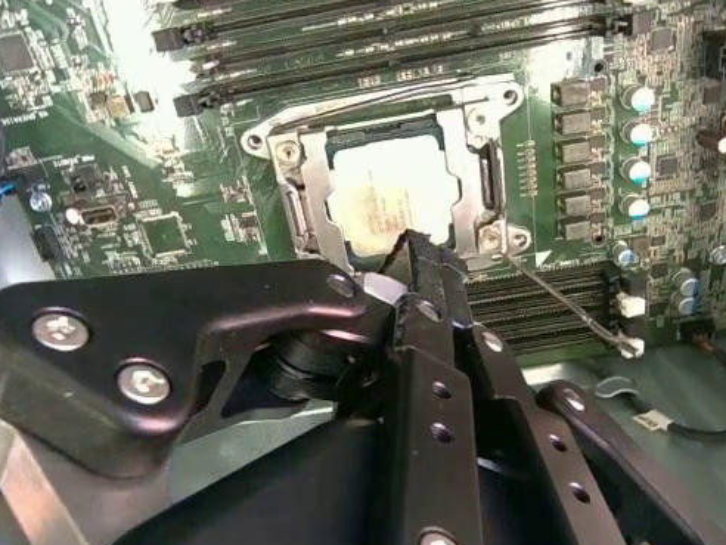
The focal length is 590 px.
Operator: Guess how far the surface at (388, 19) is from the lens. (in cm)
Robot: about 19.9 cm
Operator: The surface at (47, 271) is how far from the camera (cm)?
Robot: about 26.0 cm
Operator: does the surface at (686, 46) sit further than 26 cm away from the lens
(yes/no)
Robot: no
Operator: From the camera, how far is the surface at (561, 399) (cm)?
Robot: about 11.3 cm
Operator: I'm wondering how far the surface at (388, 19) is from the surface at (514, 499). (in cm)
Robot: about 16.5 cm
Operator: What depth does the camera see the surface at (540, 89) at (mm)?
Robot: about 209 mm
